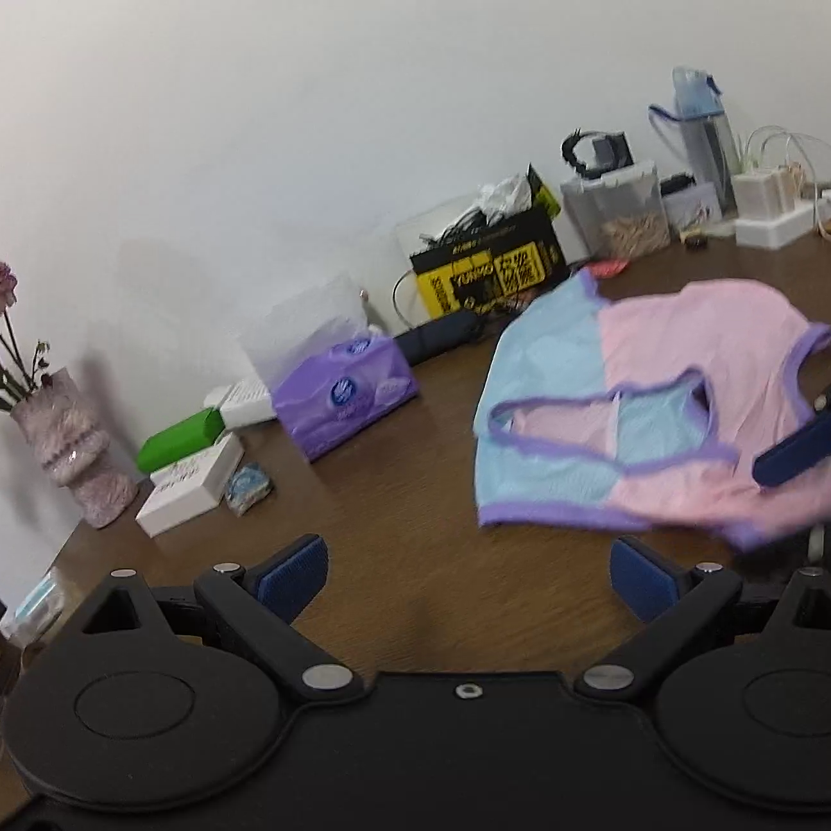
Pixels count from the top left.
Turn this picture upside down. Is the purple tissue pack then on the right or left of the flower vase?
left
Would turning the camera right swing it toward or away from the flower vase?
away from
